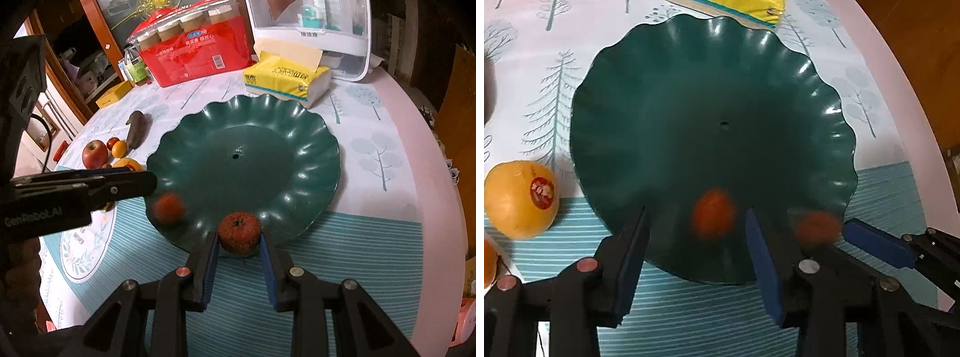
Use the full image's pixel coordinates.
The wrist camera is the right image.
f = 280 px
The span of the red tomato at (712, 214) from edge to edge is 3.3 cm.
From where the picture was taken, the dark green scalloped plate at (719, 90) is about 24.3 cm away.
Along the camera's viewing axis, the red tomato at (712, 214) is 19.5 cm out.
